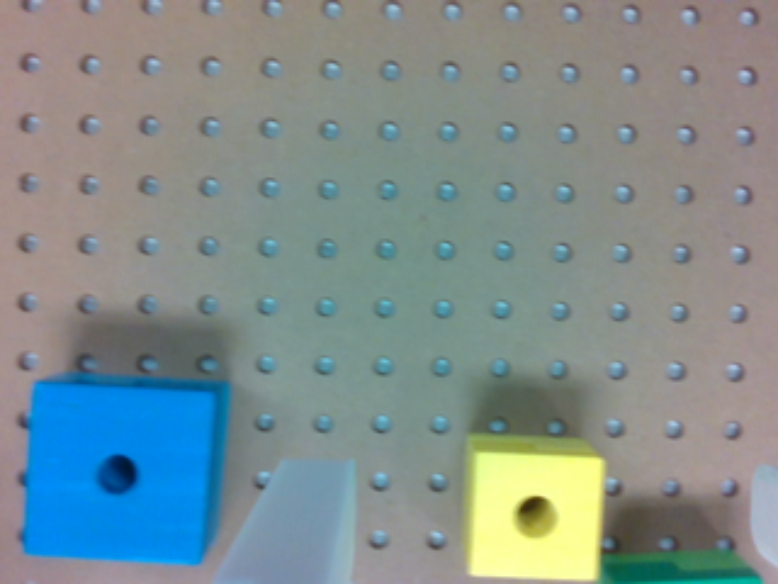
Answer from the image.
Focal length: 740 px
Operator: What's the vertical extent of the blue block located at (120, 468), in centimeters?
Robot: 3.0 cm
